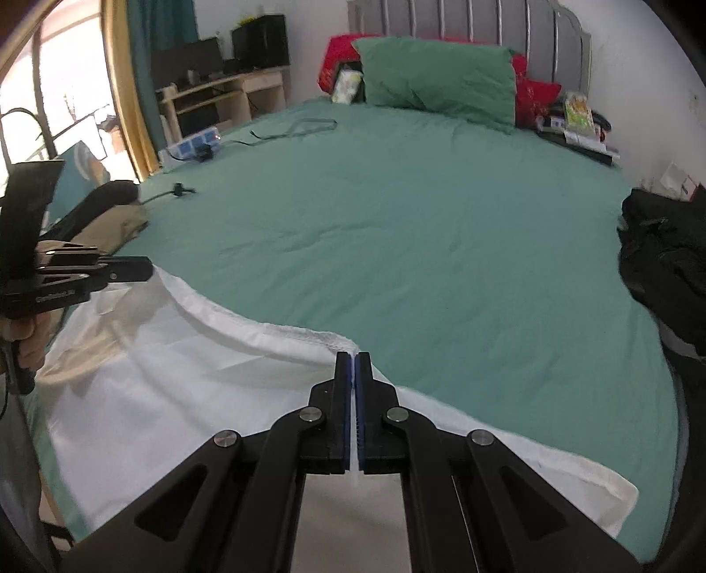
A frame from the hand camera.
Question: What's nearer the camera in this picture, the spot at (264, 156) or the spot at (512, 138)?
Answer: the spot at (264, 156)

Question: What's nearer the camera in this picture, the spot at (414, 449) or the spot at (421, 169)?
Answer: the spot at (414, 449)

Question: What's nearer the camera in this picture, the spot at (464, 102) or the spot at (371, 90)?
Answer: the spot at (464, 102)

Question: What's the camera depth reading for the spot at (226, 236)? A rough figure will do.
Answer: about 32 centimeters

